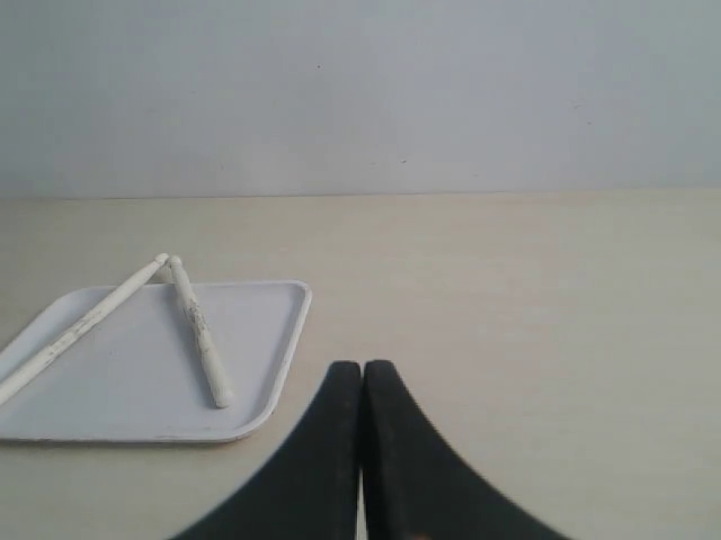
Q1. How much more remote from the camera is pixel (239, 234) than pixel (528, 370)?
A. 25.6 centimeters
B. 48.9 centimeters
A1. A

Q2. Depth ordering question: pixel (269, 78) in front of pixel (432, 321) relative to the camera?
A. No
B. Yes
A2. A

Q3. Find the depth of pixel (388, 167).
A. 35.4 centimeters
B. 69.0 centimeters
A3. B

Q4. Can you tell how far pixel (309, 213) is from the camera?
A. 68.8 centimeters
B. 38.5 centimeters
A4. A

